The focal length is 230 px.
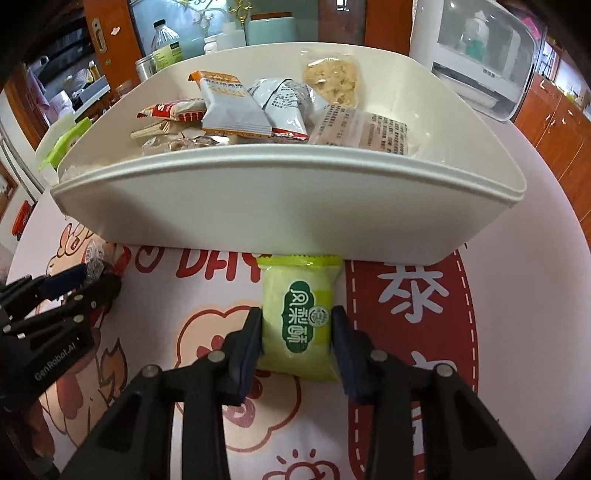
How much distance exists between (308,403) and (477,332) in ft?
0.405

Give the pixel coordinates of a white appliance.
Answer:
(480, 55)

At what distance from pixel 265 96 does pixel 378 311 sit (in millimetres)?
189

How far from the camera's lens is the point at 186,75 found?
8.11 inches

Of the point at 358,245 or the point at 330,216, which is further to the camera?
the point at 358,245

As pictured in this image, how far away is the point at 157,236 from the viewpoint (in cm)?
13.3

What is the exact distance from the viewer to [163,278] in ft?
0.463

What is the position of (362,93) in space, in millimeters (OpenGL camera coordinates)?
(84, 204, -224)

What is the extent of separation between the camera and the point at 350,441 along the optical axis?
0.298 feet

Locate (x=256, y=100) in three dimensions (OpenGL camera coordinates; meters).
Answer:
(-0.034, 0.131, -0.158)

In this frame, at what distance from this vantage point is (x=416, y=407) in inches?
3.87

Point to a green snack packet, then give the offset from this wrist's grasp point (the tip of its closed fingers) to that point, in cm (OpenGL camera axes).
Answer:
[299, 313], offset (0.0, 0.8, 2.2)

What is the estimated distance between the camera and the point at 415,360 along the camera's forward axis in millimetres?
111

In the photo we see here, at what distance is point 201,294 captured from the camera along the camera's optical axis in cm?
13.5

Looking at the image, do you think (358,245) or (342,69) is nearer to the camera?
(358,245)

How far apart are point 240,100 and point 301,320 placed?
0.526 ft

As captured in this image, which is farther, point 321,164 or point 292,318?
point 292,318

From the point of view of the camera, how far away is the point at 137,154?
185mm
